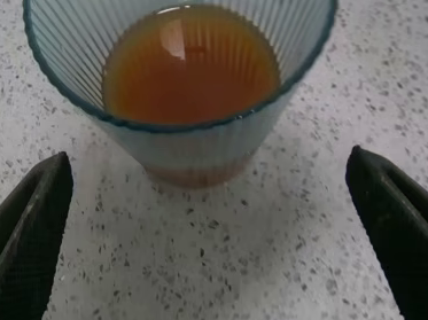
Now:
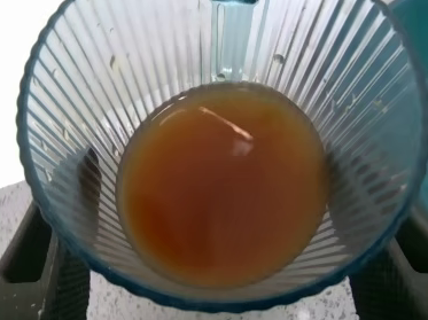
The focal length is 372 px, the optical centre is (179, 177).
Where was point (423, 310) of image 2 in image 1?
on the gripper
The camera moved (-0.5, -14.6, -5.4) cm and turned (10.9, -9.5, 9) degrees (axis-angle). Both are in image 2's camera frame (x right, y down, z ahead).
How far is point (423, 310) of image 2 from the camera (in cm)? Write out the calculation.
Match in image 1: it moves with the camera, so can't triangulate
Depth by eye ~ 7.0 cm
